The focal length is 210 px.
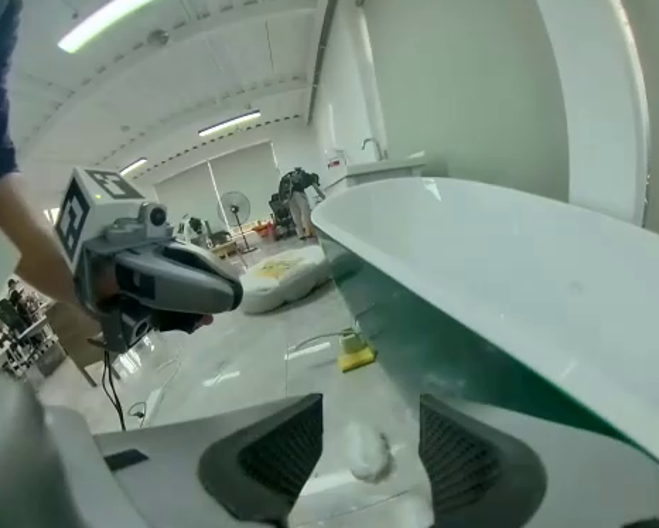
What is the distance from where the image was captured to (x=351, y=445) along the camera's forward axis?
1.520 feet

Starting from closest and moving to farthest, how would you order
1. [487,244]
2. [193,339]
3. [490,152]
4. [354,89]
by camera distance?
[487,244] < [490,152] < [193,339] < [354,89]

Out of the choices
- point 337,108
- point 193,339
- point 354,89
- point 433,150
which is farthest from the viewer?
point 337,108

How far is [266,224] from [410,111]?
450.9 cm

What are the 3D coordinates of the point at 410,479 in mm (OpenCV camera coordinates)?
(179, 547, 360)

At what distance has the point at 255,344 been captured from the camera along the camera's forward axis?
1.218 m

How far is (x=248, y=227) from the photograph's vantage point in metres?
5.376

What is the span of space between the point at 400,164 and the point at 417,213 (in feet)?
1.342

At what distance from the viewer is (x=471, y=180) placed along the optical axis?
92.6 cm

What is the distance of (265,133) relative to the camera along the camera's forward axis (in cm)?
479.1

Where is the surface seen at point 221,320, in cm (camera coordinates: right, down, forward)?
(-90.7, 44.5, 170.2)

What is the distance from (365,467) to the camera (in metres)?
0.400

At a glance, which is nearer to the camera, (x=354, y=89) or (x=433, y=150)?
(x=433, y=150)

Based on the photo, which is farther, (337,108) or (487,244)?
(337,108)

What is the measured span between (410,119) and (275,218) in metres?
4.411

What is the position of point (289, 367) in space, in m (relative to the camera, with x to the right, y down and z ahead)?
(-0.203, 0.478, 0.950)

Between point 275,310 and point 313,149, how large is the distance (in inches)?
180.78

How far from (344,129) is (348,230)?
2256mm

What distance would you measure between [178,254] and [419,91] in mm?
1584

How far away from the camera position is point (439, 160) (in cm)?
114.7

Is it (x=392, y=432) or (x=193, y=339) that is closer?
(x=392, y=432)

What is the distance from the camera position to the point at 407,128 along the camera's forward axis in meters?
1.363

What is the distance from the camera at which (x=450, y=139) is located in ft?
3.259
